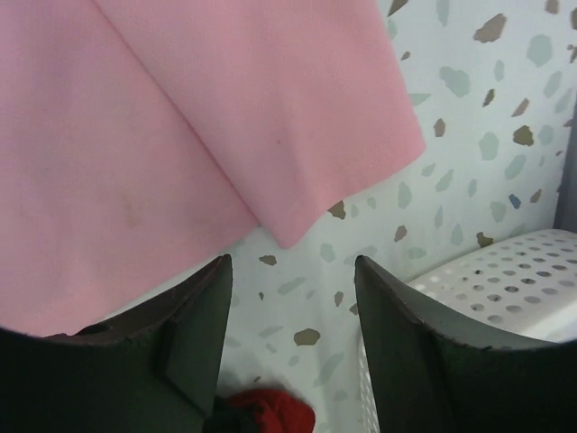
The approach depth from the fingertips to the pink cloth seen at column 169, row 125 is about 47 millimeters.
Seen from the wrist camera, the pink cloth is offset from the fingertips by 53 millimeters to the left.
